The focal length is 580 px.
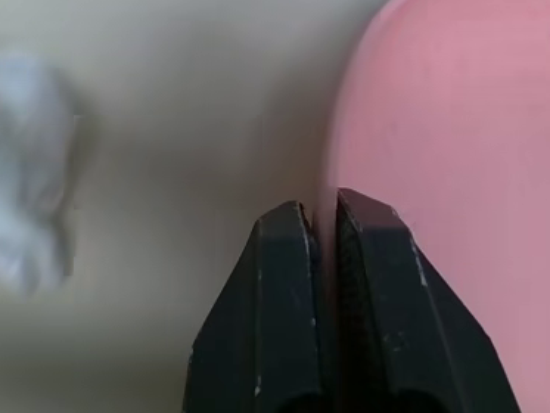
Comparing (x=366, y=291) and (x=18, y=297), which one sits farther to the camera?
(x=18, y=297)

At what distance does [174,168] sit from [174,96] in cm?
1.9

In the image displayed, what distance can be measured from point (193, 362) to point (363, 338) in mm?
20

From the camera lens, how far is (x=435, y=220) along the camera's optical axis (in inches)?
4.91

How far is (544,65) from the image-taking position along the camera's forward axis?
0.157m

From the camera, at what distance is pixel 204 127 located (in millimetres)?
131

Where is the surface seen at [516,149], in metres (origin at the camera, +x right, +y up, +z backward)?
(0.060, 0.014, -0.144)

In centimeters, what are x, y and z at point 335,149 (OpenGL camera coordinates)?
(1.1, 1.0, -10.4)

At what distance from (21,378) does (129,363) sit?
0.061ft

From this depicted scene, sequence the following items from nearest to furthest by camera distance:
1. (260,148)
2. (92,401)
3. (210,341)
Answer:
1. (210,341)
2. (92,401)
3. (260,148)

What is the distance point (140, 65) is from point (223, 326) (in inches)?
3.31

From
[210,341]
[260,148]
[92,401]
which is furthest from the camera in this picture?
[260,148]

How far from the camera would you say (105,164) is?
119 mm

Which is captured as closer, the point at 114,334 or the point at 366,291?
the point at 366,291

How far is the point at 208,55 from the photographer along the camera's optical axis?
5.49 inches

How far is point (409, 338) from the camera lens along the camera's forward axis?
2.54 inches

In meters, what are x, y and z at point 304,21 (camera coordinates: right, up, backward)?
(0.008, 0.048, -0.150)

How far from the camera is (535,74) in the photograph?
0.509 ft

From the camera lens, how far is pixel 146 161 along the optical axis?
0.123m

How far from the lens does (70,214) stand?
11.2 cm

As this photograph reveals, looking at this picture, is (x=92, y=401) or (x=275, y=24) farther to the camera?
(x=275, y=24)

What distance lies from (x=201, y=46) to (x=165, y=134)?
2.7 cm

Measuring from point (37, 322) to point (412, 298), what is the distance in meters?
0.070
